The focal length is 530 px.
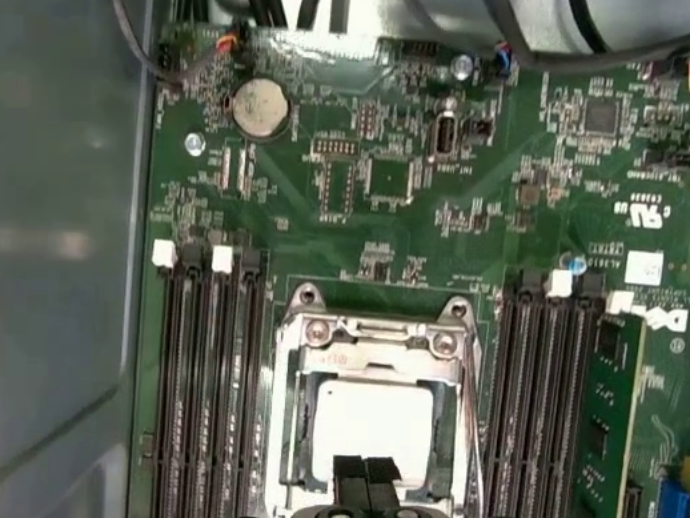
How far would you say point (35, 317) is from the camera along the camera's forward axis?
0.431 feet

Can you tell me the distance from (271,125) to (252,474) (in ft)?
0.429

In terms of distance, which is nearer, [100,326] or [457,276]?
[100,326]

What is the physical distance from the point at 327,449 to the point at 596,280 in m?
0.111

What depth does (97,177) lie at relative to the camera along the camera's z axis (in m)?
0.159

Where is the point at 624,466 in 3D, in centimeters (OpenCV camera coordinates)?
(8.8, 6.5, 16.8)

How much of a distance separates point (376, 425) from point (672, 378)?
11.2 centimetres

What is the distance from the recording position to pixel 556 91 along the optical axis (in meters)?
0.193

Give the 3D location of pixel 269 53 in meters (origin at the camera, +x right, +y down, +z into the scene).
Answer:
(-0.028, -0.075, 0.191)

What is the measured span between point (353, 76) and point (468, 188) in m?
0.058

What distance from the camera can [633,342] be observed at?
0.552 ft

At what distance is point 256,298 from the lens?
19.4 cm

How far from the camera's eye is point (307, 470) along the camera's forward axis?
0.649 feet

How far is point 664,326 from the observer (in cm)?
19.8

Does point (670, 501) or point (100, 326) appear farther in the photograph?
point (670, 501)

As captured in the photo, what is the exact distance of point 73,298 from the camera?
151mm

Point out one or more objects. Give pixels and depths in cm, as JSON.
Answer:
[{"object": "cpu cover", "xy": [372, 346], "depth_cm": 19.1}]
